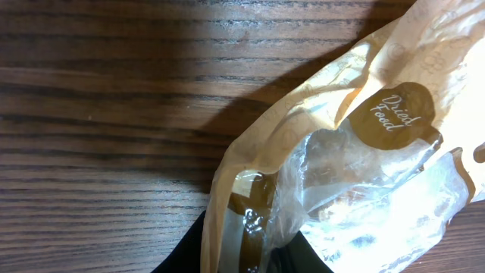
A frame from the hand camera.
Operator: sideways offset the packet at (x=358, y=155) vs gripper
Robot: right 1.8 inches
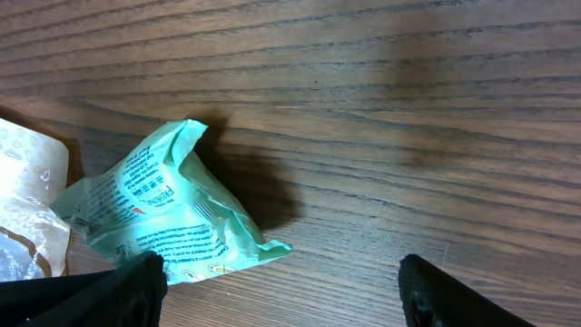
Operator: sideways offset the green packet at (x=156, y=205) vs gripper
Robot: left 2.2 inches
